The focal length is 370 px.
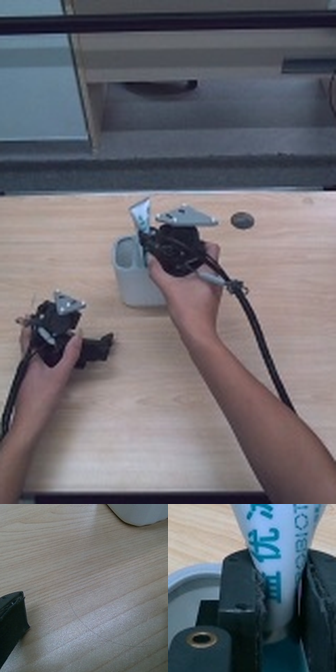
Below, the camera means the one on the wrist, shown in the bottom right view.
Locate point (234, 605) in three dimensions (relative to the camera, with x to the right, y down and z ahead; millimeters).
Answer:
(-4, 4, 78)

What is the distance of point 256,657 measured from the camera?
0.08m

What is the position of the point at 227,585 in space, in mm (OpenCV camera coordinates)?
(-6, -1, 86)

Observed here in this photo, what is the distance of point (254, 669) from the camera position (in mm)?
80

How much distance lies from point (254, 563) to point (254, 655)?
24mm

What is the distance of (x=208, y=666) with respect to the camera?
64 millimetres

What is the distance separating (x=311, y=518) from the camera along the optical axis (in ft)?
0.28

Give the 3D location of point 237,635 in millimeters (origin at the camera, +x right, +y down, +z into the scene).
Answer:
(-3, 10, 78)

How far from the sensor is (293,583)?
0.302ft

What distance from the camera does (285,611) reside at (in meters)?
0.09

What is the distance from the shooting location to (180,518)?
37.5 cm

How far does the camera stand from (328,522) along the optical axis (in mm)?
349

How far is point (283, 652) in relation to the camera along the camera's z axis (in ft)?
0.32
